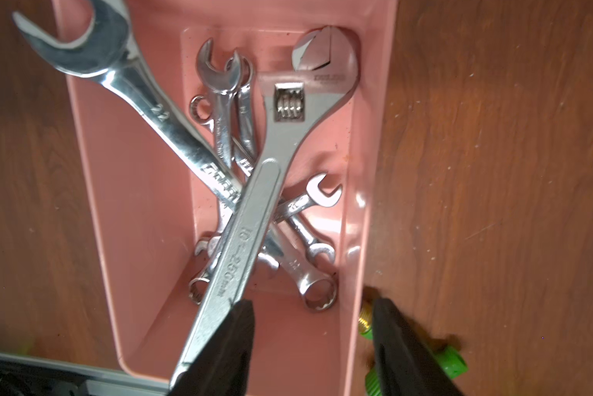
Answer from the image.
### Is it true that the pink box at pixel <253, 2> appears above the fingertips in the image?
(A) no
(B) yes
B

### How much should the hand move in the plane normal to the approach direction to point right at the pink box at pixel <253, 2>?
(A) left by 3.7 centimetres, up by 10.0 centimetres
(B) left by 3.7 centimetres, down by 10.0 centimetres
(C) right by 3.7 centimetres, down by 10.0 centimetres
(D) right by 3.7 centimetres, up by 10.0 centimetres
A

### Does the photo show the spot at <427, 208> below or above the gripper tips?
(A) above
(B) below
A

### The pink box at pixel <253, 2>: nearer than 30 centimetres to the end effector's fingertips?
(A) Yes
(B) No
A

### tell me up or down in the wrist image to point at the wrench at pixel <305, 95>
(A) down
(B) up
B

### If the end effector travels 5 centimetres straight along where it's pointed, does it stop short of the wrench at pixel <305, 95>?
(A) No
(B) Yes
B

